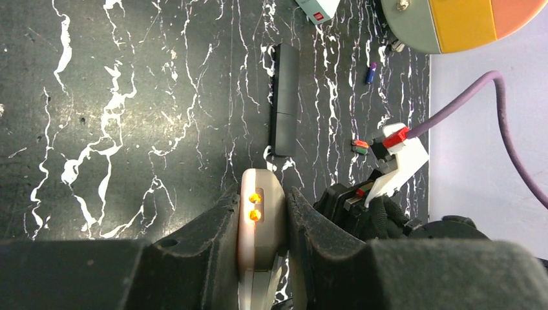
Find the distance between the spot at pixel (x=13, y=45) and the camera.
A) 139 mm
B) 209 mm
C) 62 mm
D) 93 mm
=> B)
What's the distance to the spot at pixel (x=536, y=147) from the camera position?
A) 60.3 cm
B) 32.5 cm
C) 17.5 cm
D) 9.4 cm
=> A)
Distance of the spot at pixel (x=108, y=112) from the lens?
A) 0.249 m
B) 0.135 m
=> A)
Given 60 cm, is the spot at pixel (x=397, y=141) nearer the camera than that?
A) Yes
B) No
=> A)
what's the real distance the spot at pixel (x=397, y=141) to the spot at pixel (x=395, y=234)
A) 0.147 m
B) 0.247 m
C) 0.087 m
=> C)
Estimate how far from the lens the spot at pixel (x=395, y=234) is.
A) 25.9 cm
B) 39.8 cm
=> A)
